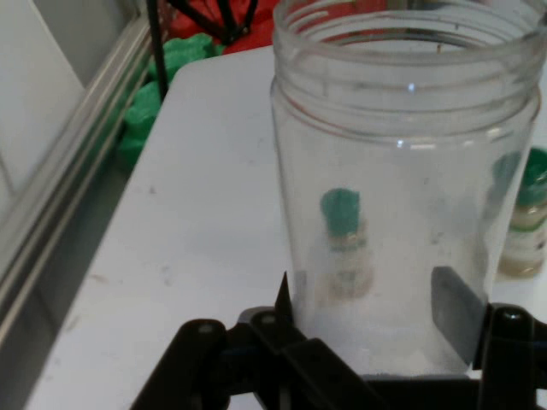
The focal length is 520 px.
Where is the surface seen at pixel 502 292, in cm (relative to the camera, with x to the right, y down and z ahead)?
(17.8, 6.8, 40.4)

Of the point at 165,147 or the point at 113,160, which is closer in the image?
the point at 165,147

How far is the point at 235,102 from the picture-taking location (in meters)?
0.703

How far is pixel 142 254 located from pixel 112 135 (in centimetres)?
36.6

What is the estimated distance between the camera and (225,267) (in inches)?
19.60

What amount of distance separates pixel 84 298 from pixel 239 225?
169mm

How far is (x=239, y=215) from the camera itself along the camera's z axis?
1.784 feet

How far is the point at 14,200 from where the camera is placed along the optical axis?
0.693m

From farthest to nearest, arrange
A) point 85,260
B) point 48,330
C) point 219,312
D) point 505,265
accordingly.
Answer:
point 85,260 > point 48,330 > point 219,312 > point 505,265

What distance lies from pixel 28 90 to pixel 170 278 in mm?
442

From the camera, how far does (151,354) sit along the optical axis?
45.0 cm

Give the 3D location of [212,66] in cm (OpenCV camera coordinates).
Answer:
(-9.3, -21.3, 79.2)

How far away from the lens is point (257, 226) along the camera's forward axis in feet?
1.723

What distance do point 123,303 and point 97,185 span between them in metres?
0.447

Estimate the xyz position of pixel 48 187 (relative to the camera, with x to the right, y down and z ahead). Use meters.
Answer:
(-0.300, -0.024, 0.694)

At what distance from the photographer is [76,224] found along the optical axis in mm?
835

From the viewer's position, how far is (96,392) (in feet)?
1.433

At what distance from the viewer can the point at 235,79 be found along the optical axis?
74.8 centimetres

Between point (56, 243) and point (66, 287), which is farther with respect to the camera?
point (66, 287)

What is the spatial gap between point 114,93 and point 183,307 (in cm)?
52.1

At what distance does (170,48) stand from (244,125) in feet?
1.375

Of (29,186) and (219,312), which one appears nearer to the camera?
(219,312)

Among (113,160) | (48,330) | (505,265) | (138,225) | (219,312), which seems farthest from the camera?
(113,160)
